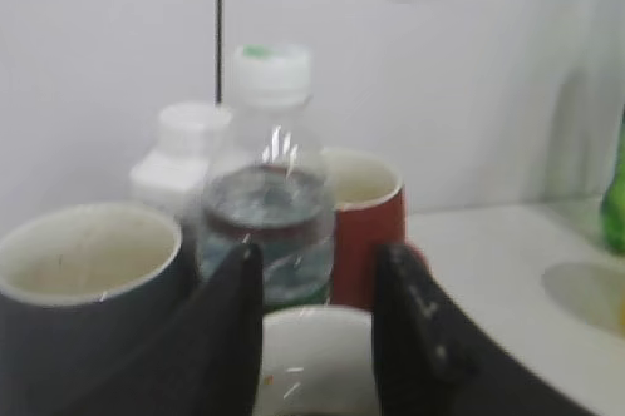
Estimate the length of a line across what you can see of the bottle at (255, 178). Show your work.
Actual size ≈ 4.9 cm
Opposite edges: (206, 181), (325, 174)
Apparent size = √((325 − 206)² + (181 − 174)²) = 119 px
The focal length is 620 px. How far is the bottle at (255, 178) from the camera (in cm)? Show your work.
Distance from the camera = focal length × actual size / apparent size = 620 × 4.9 / 119 = 25.5 cm
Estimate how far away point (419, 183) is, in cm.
47.5
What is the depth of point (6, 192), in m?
0.393
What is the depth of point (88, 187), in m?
0.406
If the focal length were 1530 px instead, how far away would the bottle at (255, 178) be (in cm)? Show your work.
Distance from the camera = focal length × actual size / apparent size = 1530 × 4.9 / 119 = 63.0 cm
